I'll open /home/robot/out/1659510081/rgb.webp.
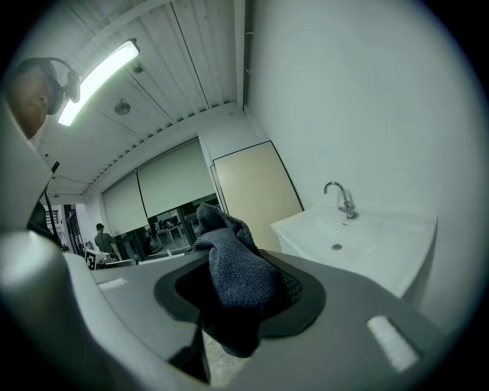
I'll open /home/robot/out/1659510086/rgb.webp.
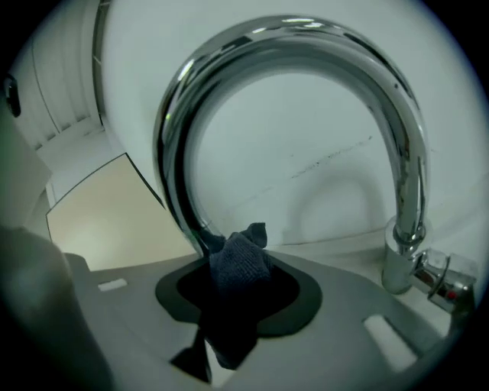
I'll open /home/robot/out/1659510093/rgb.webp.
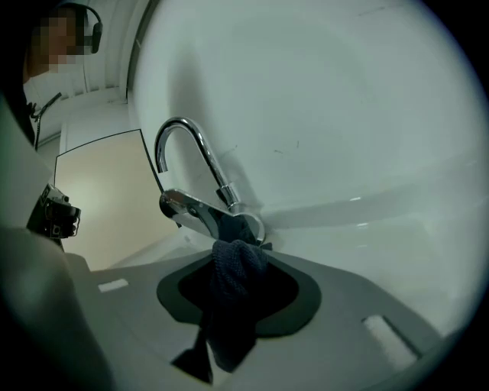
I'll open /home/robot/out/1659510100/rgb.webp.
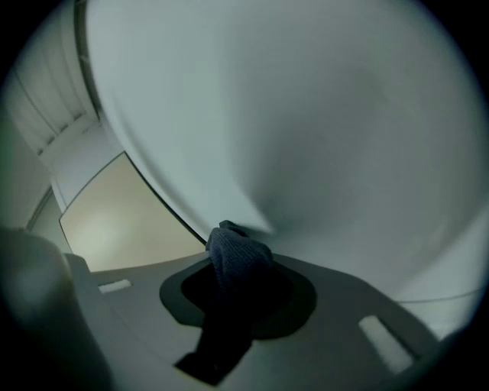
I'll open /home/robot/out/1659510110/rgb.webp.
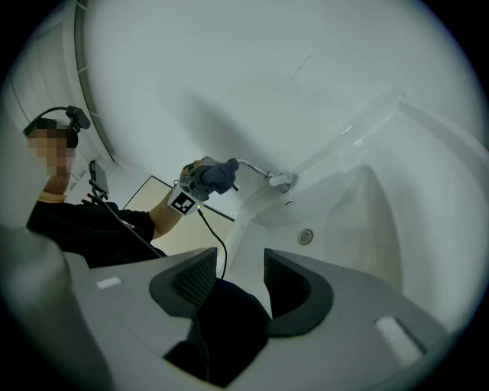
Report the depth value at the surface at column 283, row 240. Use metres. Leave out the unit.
0.51

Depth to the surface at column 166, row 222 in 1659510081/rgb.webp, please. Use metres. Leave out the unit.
2.48

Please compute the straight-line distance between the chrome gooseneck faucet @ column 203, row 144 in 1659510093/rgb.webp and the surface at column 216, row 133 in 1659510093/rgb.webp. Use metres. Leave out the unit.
0.09

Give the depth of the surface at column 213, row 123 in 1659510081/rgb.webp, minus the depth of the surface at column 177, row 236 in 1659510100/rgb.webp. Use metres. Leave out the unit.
1.37

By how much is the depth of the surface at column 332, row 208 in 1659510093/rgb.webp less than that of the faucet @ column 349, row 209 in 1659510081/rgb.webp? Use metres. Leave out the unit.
0.47

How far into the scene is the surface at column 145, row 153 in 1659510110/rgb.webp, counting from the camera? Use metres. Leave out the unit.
0.80

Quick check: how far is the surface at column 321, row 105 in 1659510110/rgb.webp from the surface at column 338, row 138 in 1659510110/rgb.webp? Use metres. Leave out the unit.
0.12

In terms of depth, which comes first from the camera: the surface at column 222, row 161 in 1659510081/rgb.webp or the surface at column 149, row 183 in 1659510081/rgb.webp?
surface at column 222, row 161 in 1659510081/rgb.webp

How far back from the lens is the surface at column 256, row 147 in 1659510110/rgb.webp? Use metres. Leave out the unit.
0.45

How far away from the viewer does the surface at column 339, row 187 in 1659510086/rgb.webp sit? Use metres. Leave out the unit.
0.12

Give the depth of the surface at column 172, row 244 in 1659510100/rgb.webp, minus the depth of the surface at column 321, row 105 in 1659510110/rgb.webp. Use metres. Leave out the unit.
0.48

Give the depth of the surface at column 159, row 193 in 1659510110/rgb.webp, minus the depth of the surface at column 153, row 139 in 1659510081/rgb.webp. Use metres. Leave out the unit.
-0.94

